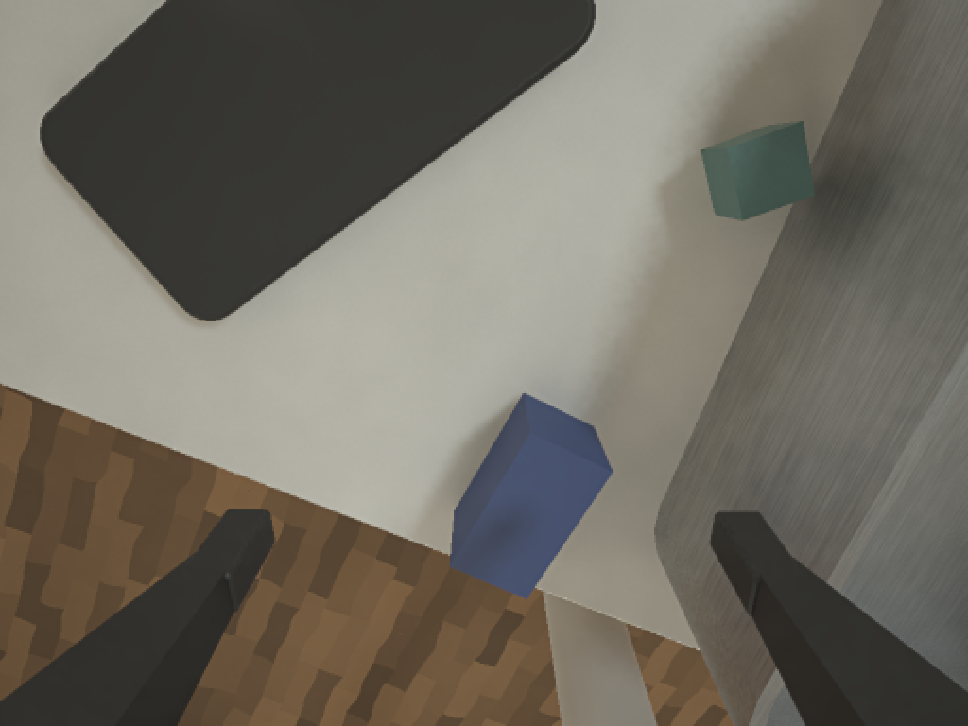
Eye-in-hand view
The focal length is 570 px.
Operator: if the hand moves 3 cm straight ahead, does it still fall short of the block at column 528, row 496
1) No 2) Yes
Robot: 2) Yes
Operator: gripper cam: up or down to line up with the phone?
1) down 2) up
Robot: 2) up
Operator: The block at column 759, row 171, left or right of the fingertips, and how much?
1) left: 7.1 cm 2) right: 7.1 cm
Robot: 2) right: 7.1 cm
